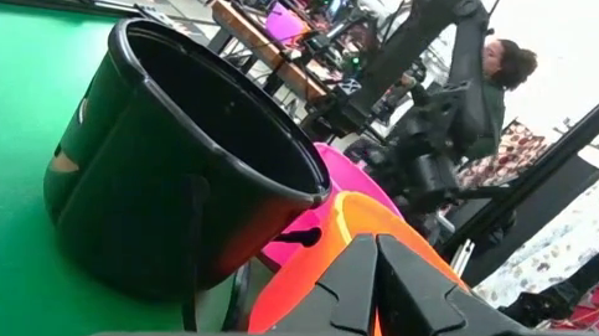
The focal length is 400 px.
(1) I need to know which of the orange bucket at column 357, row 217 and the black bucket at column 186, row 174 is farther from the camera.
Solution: The orange bucket.
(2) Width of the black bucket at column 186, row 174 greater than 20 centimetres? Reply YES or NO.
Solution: NO.
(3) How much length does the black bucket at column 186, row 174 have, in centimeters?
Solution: About 20 centimetres.
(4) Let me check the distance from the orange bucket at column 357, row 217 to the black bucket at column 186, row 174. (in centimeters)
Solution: About 17 centimetres.
